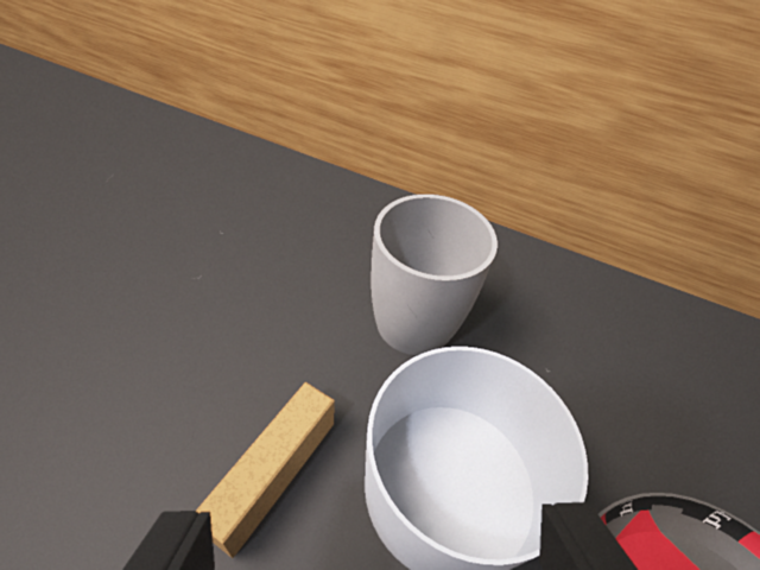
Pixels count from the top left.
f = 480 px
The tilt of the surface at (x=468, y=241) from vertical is 1 degree.
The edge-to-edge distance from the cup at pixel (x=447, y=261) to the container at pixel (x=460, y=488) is 2 cm.
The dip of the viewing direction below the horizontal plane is 49 degrees.
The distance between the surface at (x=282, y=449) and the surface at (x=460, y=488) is 8 cm.
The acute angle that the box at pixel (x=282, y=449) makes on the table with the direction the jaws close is 57 degrees.
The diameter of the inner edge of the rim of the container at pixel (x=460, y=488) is 7 cm.
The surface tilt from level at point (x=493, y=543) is 0 degrees.
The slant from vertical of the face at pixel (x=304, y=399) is 90 degrees.
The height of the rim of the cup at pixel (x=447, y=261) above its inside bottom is 6 cm.
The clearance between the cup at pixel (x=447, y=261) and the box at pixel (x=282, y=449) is 5 cm.
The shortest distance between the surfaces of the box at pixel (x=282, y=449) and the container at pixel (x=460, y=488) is 2 cm.
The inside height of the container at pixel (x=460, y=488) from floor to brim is 5 cm.
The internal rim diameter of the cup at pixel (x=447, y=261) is 5 cm.
